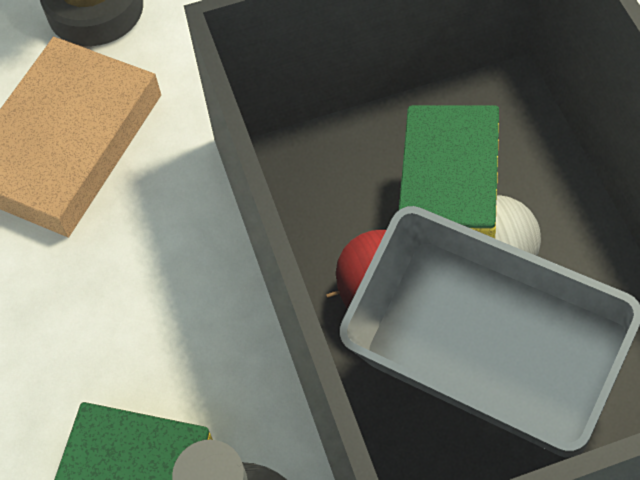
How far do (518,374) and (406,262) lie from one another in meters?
0.109

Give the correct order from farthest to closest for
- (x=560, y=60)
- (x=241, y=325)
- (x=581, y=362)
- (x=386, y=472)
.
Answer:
(x=560, y=60)
(x=241, y=325)
(x=386, y=472)
(x=581, y=362)

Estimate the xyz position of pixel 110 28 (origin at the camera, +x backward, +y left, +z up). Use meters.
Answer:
(-0.900, 0.188, 0.190)

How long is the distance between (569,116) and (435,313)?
0.249 m

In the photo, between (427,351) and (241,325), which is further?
(241,325)

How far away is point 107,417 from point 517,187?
1.228ft

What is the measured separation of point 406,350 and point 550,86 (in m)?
0.302

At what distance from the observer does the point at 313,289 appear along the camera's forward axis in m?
0.789

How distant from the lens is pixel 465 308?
699 millimetres

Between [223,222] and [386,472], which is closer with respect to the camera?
[386,472]

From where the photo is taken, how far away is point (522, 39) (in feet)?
2.856

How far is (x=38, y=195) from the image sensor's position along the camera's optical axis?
2.642 feet

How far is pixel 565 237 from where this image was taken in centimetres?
80.3

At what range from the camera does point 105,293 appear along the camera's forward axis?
79.7 centimetres

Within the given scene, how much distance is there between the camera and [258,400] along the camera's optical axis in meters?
0.750

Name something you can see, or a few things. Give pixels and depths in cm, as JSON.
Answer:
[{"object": "box", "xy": [68, 132], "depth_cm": 83.3}]

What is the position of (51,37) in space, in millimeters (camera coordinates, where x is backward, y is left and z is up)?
(-924, 247, 187)

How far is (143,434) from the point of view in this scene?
703mm
